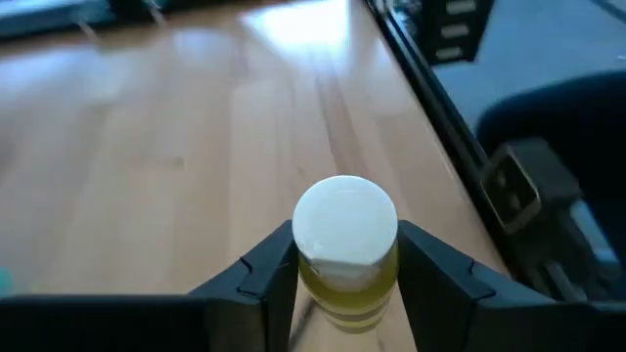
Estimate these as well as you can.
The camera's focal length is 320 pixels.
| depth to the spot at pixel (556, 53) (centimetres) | 166.4 |
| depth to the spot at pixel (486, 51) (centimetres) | 173.2 |
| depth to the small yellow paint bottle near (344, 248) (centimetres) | 7.8 |
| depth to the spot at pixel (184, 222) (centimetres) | 25.8 |
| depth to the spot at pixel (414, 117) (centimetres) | 30.3 |
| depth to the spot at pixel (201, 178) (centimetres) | 28.4 |
